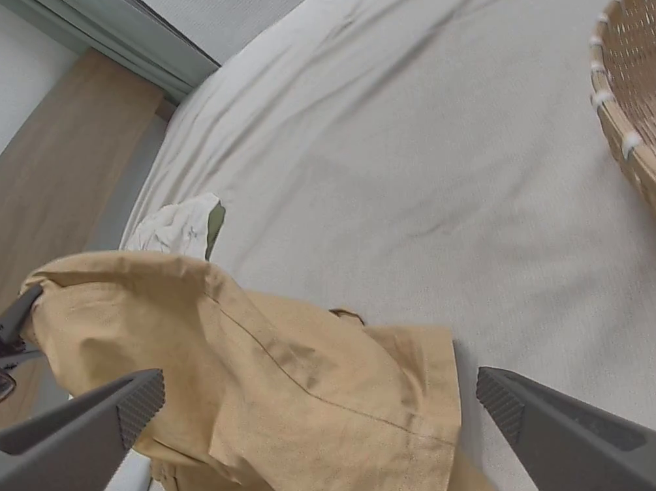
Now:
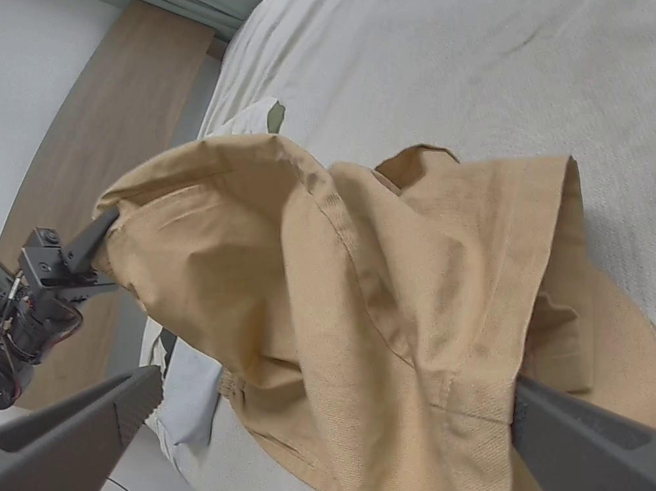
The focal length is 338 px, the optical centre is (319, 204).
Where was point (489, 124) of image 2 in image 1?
[392, 296]
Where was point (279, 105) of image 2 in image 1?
[221, 206]
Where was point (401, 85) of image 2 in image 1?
[328, 234]
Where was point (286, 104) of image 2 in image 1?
[226, 207]
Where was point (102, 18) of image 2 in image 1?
[56, 62]
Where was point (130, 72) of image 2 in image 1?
[76, 125]
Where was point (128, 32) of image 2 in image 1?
[80, 82]
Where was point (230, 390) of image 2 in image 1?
[161, 475]
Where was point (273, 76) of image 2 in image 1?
[217, 170]
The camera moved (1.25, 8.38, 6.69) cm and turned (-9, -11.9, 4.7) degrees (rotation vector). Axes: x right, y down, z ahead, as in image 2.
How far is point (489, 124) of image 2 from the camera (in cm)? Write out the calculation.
In image 1: (392, 296)
Lens distortion: too large to triangulate
Depth by eye ~ 21.6 cm
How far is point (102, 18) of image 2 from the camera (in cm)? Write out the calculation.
In image 1: (56, 62)
Lens distortion: too large to triangulate
Depth by eye ~ 115.9 cm
